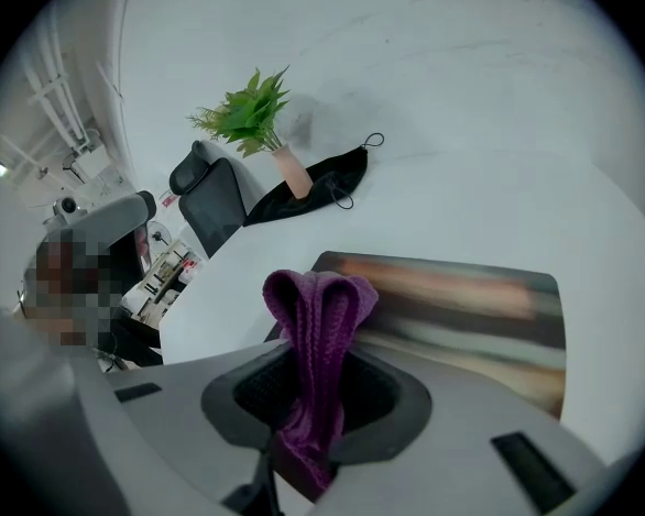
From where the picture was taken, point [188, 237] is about 117.1 centimetres away.
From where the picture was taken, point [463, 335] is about 8.6 centimetres away.
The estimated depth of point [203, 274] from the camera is 38.4 centimetres.
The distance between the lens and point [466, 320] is 9.1 centimetres.
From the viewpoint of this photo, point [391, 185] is 26.9 centimetres away.
